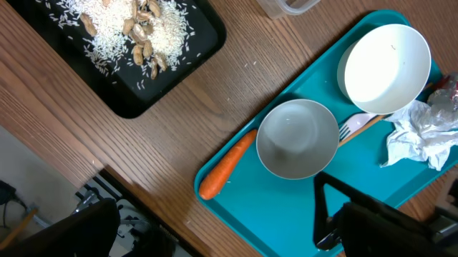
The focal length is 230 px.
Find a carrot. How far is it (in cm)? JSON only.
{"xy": [213, 182], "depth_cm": 36.0}
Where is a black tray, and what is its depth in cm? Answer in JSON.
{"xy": [129, 100], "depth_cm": 34.3}
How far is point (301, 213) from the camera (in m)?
0.41
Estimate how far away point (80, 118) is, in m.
0.34
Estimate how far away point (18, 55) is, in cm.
31.6
